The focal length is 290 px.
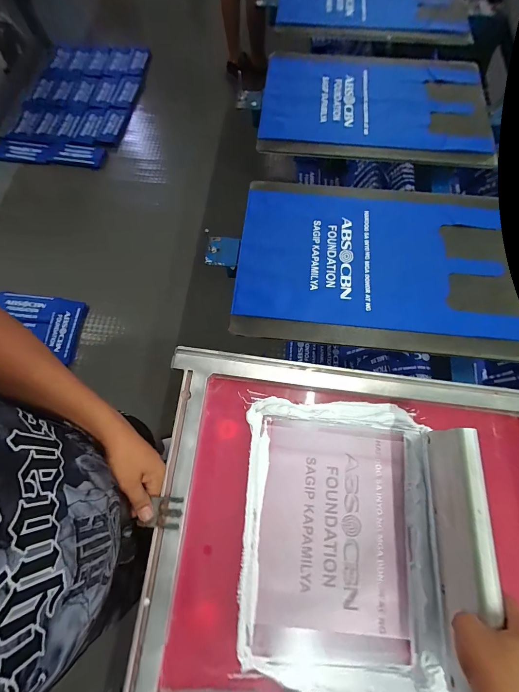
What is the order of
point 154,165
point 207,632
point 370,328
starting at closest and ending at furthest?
point 207,632, point 370,328, point 154,165

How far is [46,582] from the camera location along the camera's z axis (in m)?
0.225

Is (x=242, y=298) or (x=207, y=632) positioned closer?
(x=207, y=632)

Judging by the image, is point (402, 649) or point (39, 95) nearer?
point (402, 649)

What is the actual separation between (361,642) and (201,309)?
157.8cm

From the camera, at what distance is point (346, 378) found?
49.2 cm

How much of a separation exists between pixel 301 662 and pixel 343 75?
1.267m

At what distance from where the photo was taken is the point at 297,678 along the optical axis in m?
0.381

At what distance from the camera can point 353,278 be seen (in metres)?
0.621

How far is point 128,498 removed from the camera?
15.19 inches

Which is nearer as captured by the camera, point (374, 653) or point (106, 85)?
point (374, 653)

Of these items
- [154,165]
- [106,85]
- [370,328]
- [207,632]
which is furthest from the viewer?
[106,85]

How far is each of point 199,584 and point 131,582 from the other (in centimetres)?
15.5

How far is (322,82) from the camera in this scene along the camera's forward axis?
0.814m

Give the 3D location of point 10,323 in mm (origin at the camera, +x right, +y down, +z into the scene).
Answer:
(-300, -27, 353)

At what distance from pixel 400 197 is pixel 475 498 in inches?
24.49

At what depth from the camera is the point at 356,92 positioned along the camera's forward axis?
2.663 ft

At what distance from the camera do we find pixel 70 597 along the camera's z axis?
25.3 cm

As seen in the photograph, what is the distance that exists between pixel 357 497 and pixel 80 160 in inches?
90.54

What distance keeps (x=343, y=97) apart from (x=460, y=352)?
0.751 m

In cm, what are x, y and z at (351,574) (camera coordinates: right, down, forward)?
(13.3, 33.0, 42.2)

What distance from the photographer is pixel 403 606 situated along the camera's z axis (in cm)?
41.7

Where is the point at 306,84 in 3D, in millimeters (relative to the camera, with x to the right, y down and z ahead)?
(130, -719, 808)
